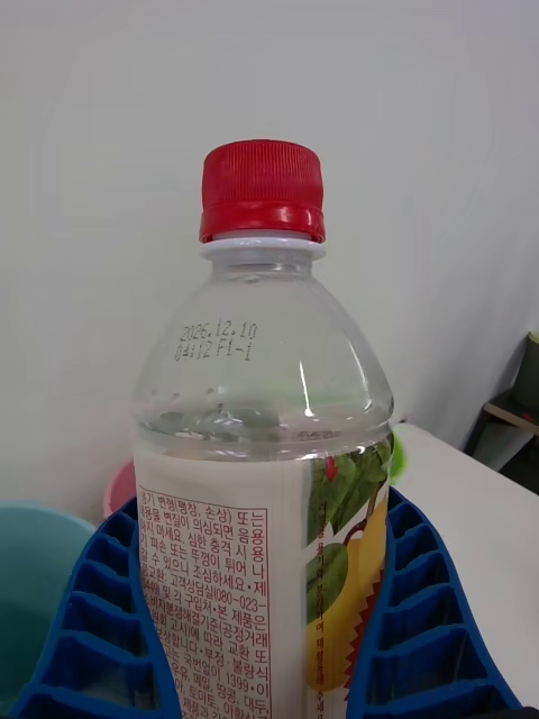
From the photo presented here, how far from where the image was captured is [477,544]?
68.8 centimetres

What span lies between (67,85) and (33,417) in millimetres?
263

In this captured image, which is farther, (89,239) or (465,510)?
(465,510)

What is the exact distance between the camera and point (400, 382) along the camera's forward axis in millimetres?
910

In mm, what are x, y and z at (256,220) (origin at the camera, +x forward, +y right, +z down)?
(105, -3, -34)

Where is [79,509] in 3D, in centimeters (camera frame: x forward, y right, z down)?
(46.4, -19.9, 15.6)

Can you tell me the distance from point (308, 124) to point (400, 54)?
16.2 centimetres

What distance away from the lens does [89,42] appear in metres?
0.302

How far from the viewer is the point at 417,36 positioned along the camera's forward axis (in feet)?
1.701

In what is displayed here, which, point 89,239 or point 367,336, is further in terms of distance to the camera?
point 367,336

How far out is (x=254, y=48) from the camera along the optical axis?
1.267 ft

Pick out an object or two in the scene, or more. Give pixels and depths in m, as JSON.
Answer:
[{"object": "bottle", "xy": [264, 494], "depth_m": 0.088}]

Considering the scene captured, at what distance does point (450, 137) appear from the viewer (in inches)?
26.01

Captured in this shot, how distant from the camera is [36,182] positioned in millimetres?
315

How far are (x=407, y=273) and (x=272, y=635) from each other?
0.721 metres

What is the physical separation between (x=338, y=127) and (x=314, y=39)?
94 millimetres

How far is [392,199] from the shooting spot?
62.5cm

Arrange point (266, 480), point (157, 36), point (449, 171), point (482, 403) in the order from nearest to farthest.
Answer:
point (266, 480) < point (157, 36) < point (449, 171) < point (482, 403)
